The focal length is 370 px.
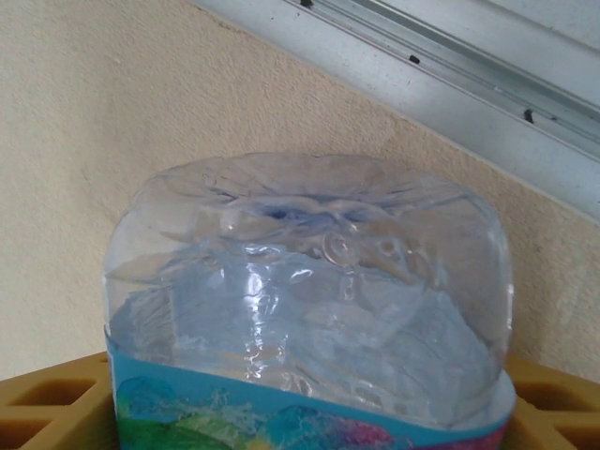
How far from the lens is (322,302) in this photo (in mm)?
62

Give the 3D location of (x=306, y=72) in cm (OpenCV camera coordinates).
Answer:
(0.2, -3.5, 8.7)

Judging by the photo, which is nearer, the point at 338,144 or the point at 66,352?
the point at 338,144

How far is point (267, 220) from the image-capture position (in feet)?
0.235

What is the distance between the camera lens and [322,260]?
65mm

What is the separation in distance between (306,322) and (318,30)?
0.220ft

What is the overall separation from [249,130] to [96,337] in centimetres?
10.4

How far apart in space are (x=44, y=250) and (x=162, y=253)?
0.098 metres

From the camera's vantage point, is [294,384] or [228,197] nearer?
[294,384]

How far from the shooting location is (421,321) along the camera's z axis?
60 mm

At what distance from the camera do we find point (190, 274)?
0.218 feet

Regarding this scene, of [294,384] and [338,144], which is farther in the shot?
[338,144]

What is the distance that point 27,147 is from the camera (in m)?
0.128

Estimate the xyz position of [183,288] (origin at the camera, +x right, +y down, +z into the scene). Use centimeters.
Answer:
(-2.0, 1.2, 6.6)

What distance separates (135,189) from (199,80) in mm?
41

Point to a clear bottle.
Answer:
[309,292]

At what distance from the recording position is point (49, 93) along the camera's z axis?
118mm

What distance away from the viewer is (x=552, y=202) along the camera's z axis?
75 millimetres
